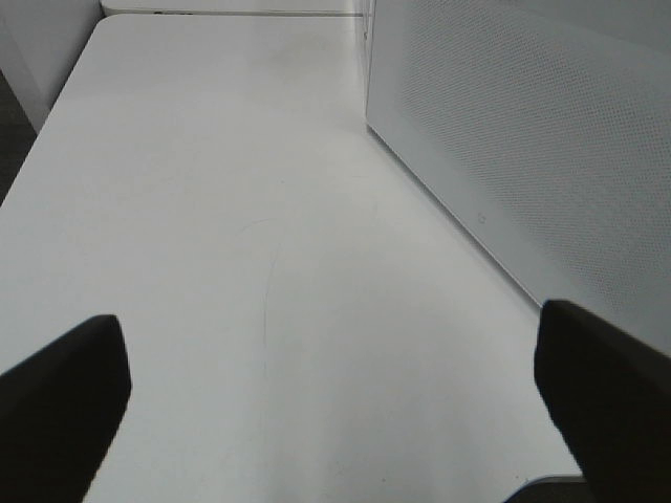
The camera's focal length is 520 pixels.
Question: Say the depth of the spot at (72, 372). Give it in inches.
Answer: The camera is 3.9 in from the spot at (72, 372).

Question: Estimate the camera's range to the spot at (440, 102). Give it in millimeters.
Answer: Close to 431 mm.

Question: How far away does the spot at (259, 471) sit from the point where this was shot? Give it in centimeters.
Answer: Depth: 33.5 cm.

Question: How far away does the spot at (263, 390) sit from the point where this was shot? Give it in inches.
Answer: Close to 14.6 in.

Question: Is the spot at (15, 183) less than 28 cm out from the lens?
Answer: No.

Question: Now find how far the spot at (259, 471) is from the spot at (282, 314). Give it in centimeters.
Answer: Best guess: 11.6 cm.

